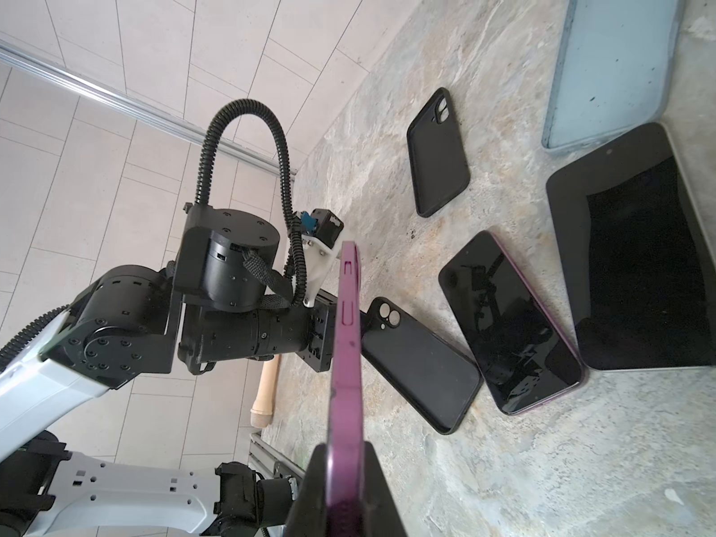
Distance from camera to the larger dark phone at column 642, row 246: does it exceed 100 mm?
Yes.

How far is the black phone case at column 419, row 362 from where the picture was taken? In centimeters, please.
33.3

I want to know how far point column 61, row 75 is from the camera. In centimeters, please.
68.4

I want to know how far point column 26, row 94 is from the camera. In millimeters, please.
655

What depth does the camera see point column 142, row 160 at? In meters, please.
0.759

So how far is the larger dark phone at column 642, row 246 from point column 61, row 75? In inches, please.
42.3

